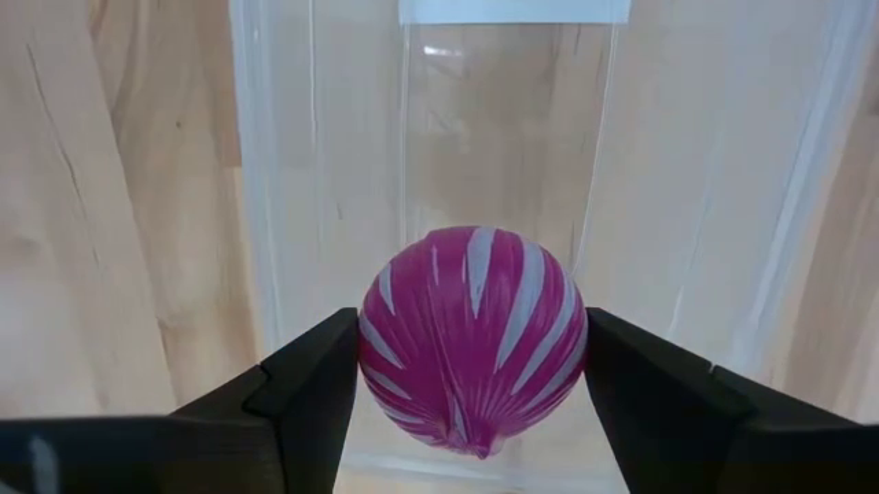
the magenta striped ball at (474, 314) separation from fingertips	24 millimetres
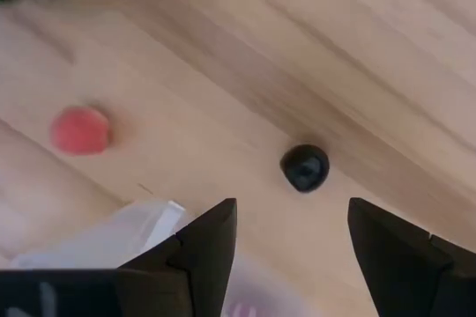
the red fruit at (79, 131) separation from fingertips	140 millimetres
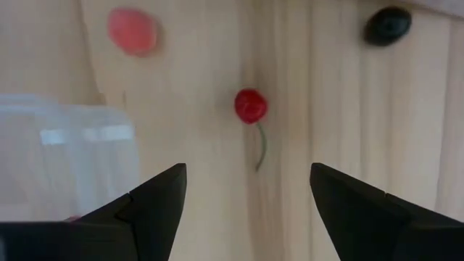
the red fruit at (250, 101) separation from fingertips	67 millimetres
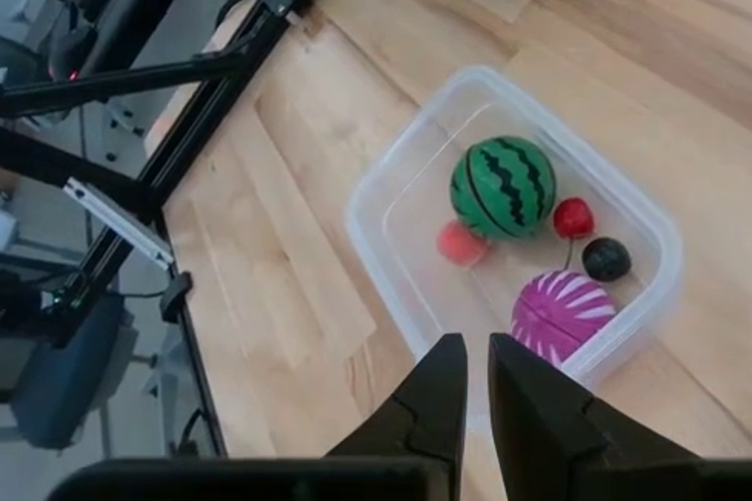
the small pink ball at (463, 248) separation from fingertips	212 millimetres
